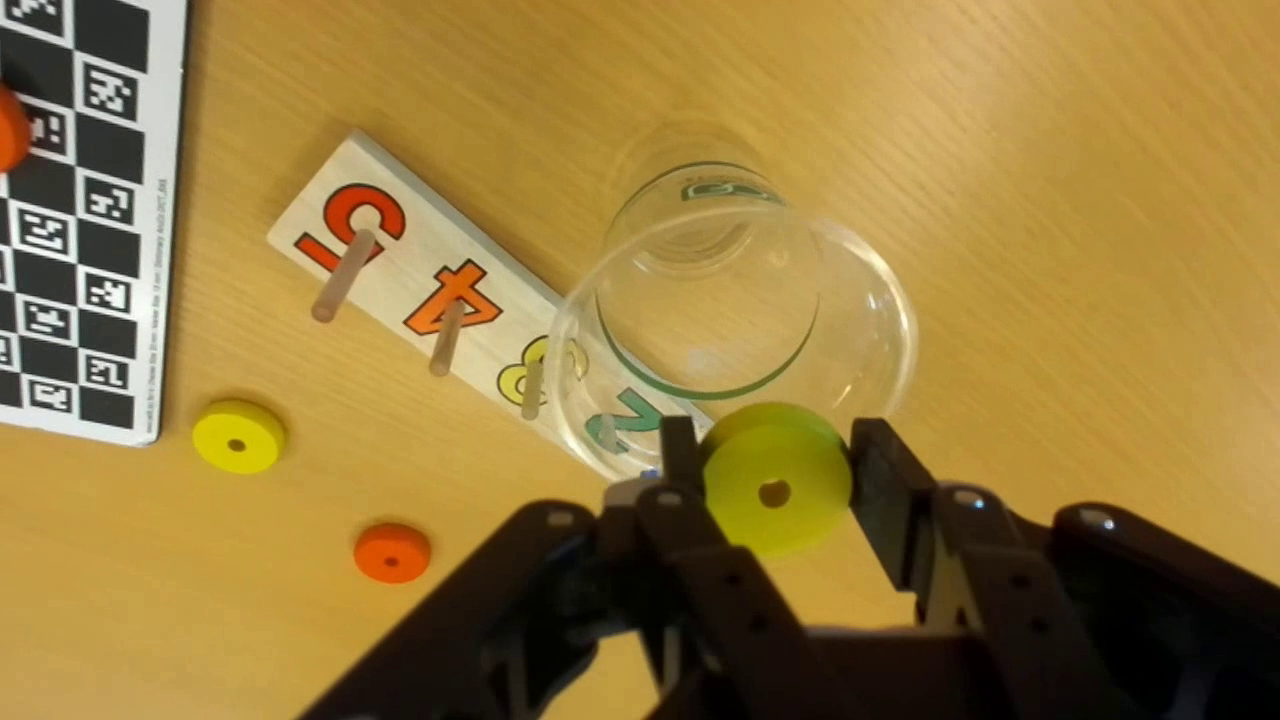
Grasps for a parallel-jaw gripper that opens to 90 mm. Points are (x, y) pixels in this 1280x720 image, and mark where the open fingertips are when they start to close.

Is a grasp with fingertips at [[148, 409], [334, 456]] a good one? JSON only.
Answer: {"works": false, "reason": "blocked"}

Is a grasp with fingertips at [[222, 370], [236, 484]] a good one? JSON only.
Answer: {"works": true}

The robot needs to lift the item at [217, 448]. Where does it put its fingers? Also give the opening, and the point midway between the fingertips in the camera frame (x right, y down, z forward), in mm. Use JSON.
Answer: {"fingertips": [[189, 434], [297, 423]], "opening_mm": 49, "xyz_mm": [-179, 29, 328]}

